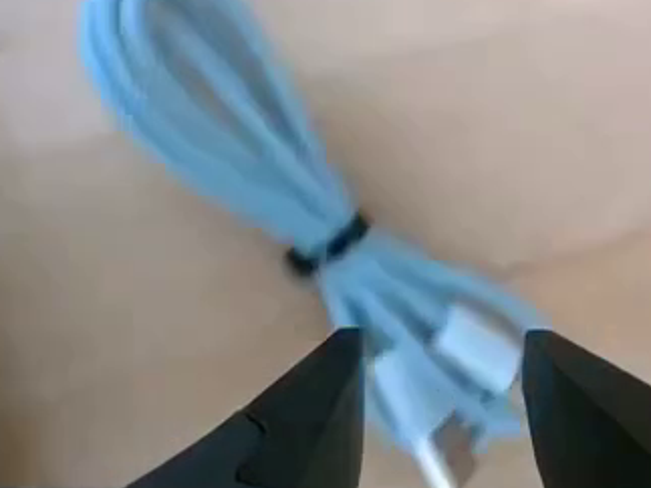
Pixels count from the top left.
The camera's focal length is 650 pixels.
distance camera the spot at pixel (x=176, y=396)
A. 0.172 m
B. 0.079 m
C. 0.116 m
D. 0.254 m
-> C.
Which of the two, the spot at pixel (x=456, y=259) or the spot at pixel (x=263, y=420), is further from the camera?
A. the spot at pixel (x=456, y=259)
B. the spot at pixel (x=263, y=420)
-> A.
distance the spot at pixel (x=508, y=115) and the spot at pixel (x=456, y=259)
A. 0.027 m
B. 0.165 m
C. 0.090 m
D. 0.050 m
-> A.
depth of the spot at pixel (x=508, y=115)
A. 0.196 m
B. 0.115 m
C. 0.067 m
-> B.
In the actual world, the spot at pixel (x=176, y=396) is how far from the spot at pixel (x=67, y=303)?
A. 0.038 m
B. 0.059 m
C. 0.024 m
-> C.
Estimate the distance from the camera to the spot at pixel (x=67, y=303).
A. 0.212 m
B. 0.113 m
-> B.
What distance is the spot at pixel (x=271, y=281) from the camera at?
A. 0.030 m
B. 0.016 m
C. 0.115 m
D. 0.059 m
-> C.
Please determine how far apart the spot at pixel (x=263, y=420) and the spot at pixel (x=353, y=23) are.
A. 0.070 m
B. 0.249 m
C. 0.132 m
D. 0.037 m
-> A.
